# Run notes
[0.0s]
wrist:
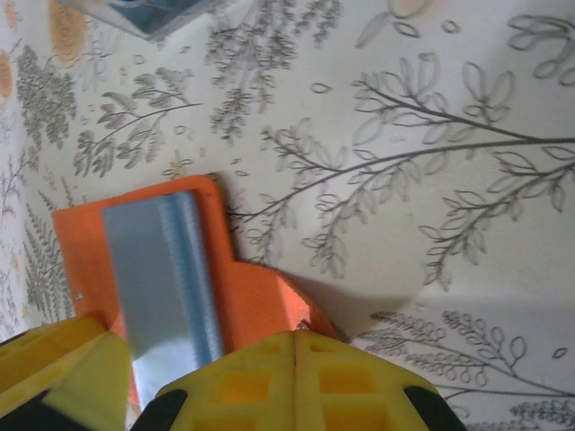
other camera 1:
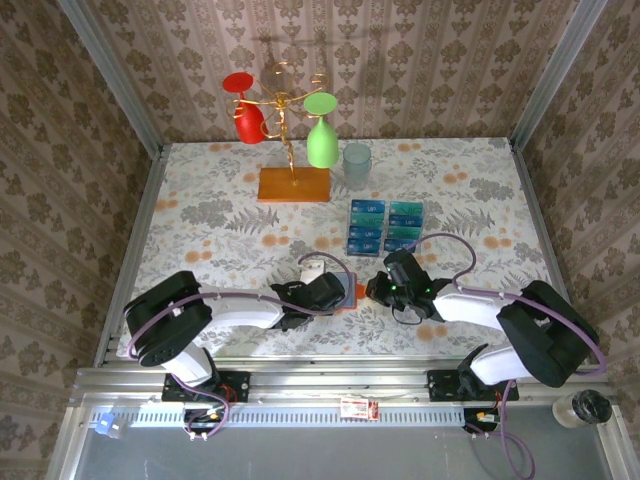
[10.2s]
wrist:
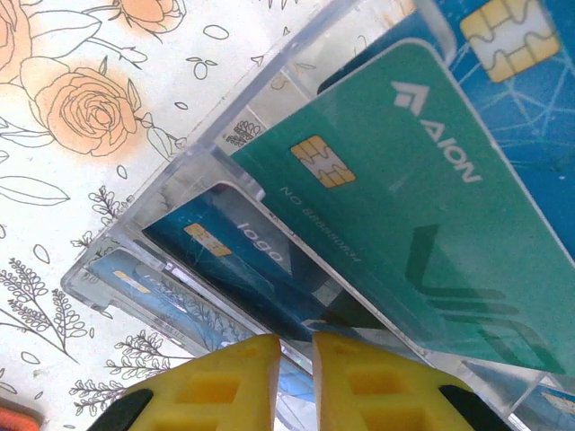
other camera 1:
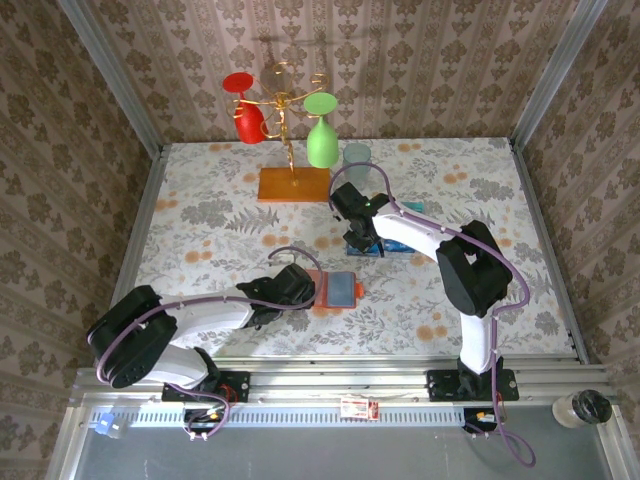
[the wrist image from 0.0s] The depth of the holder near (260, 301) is 11.1 cm.
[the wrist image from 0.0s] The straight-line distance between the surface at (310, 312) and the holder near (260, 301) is 1.9 cm.
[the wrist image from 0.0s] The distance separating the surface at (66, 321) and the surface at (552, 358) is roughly 20.3 cm.
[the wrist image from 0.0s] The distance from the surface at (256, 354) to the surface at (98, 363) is 9.6 cm.
